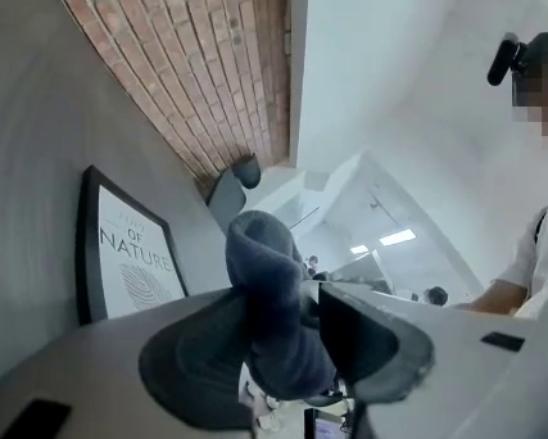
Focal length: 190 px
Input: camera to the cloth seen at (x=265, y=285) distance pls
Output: approximately 0.09 metres
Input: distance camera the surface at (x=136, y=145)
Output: approximately 0.38 metres
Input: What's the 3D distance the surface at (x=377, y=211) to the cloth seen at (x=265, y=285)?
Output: approximately 4.15 metres
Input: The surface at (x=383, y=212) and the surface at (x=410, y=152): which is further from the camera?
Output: the surface at (x=383, y=212)
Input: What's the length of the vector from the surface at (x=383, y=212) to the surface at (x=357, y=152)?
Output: approximately 2.42 metres
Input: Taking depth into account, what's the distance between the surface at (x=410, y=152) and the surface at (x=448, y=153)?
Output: approximately 0.55 metres
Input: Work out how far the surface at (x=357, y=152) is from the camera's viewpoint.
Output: approximately 1.60 metres
